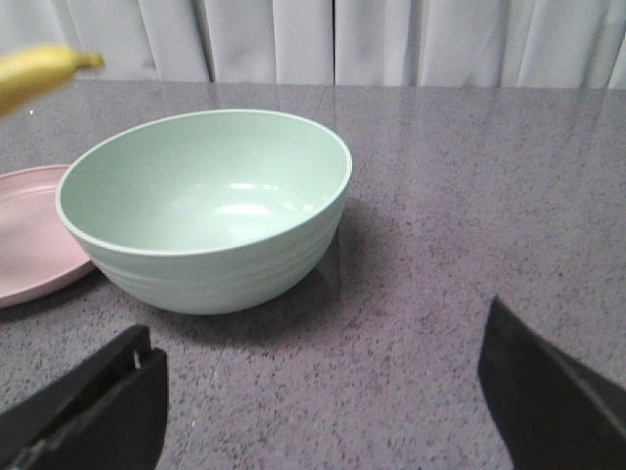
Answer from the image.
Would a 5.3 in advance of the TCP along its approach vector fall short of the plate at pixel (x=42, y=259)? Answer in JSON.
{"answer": true}
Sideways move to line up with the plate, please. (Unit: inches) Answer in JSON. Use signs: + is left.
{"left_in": 8.9}
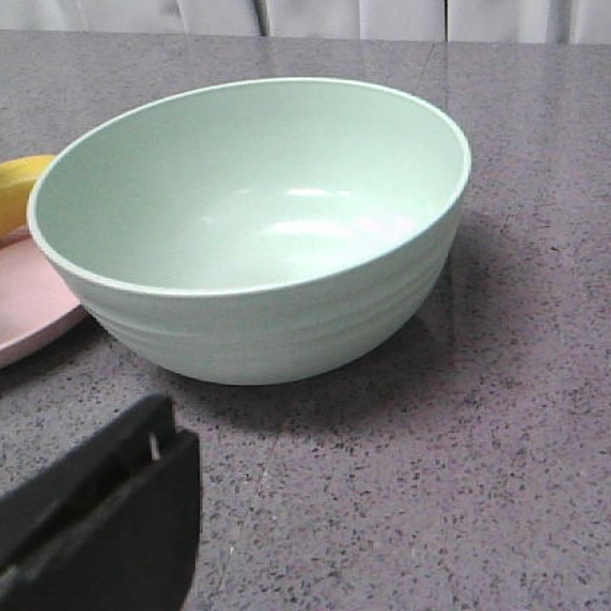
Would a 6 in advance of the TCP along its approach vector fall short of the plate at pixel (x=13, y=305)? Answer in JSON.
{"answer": true}
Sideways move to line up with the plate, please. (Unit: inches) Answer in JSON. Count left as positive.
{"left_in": 8.9}
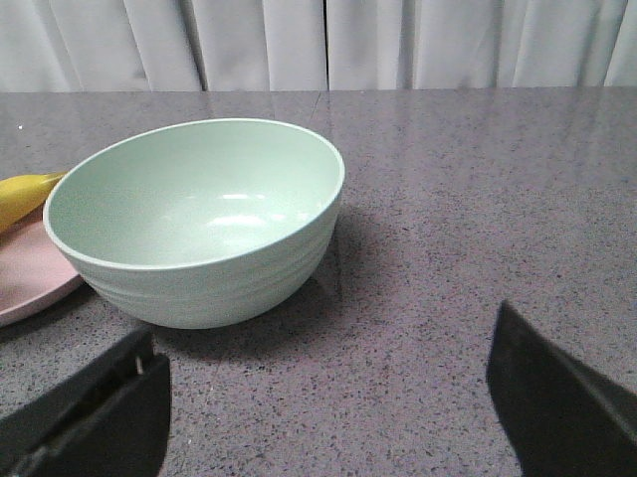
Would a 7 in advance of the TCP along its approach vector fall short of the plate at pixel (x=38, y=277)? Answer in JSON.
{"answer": true}
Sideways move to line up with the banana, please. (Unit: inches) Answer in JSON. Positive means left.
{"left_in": 10.8}
